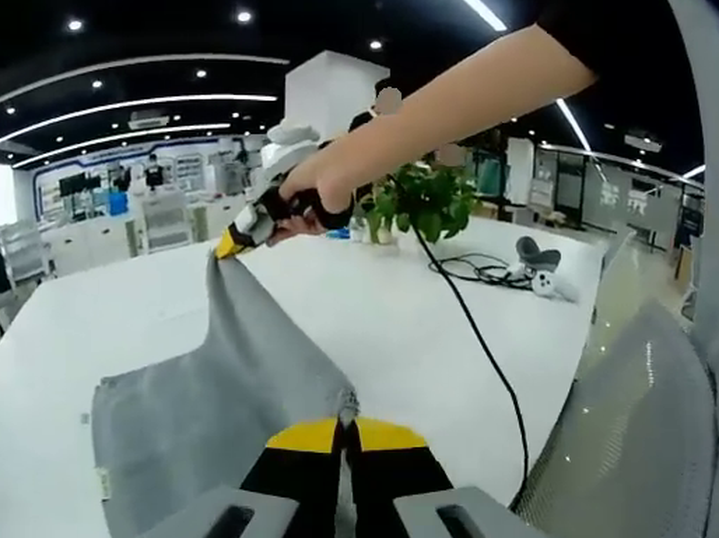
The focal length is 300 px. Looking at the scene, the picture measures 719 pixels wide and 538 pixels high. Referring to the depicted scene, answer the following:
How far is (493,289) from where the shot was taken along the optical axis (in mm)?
670

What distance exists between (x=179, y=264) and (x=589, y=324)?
1.097 metres

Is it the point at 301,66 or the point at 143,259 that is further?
the point at 301,66

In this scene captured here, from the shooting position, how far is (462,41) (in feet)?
8.852

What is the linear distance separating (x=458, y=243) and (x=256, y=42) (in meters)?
3.707

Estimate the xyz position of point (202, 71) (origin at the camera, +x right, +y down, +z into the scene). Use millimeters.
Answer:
(-2393, -3075, 3336)

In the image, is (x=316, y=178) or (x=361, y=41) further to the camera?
(x=361, y=41)

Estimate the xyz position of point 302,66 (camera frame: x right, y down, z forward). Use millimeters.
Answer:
(-788, -2882, 3433)

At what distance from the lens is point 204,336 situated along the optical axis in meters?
0.436

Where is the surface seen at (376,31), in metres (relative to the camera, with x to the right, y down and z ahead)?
(0.215, -2.878, 2.723)

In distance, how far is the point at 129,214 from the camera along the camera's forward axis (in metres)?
2.362

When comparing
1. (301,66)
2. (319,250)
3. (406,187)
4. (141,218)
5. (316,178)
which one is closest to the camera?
(316,178)

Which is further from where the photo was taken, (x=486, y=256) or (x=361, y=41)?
(x=361, y=41)

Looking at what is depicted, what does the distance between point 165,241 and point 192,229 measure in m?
0.297

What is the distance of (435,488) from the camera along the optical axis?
5.8cm

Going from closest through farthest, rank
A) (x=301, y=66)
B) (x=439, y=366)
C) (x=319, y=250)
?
(x=439, y=366) → (x=319, y=250) → (x=301, y=66)

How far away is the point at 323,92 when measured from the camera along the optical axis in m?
3.204

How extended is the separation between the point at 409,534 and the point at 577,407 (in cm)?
36.8

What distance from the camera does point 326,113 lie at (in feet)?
10.637

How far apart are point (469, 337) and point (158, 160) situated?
658.4 cm

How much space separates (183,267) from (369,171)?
726mm

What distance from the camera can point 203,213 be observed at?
251.8 centimetres

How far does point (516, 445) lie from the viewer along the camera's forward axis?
24.5 centimetres
